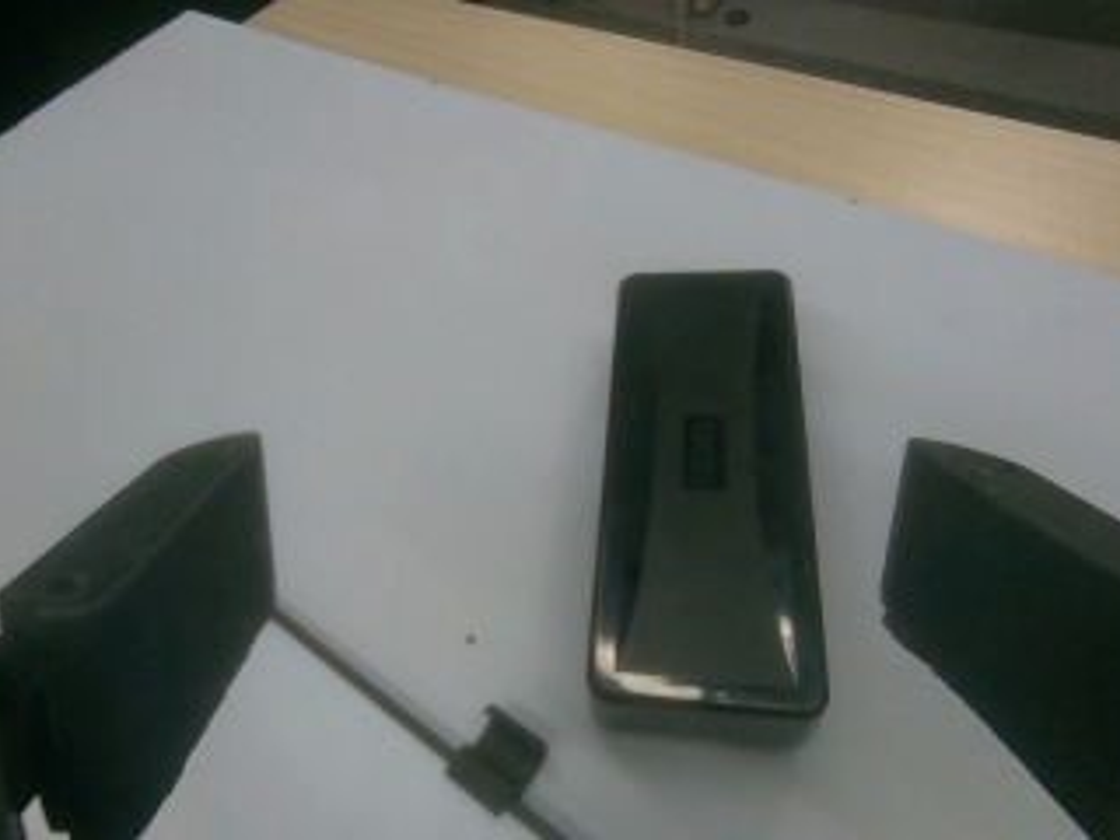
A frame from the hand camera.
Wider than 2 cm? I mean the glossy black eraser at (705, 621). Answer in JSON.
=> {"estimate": true}
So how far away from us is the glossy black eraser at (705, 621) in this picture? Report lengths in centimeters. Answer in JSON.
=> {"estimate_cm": 16.8}
